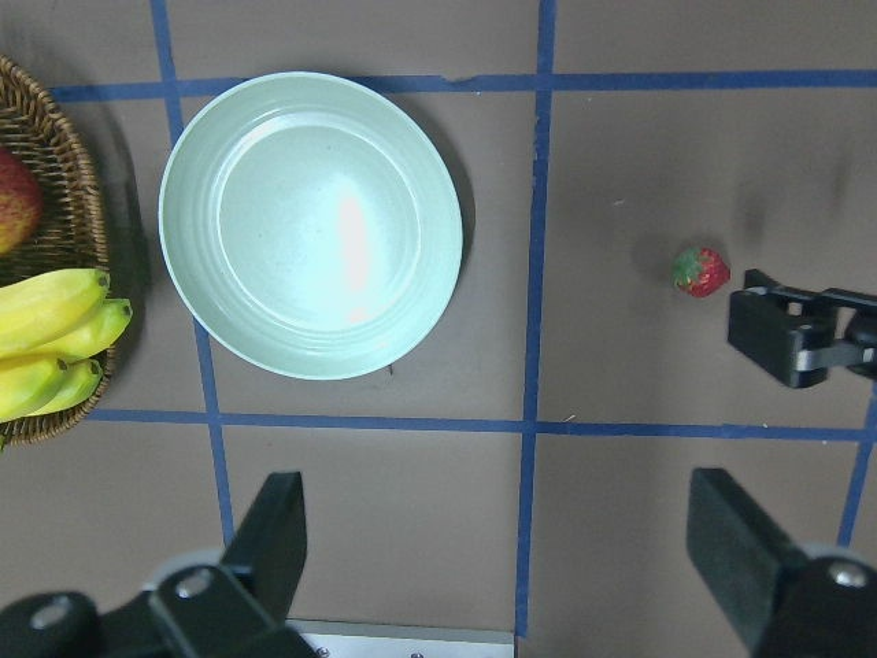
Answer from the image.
You point straight at the small red strawberry at pixel <702, 273> after moving 13.9 centimetres right and 2.2 centimetres up.
The along-axis distance from the fingertips to the small red strawberry at pixel <702, 273> works out to 25.0 centimetres.
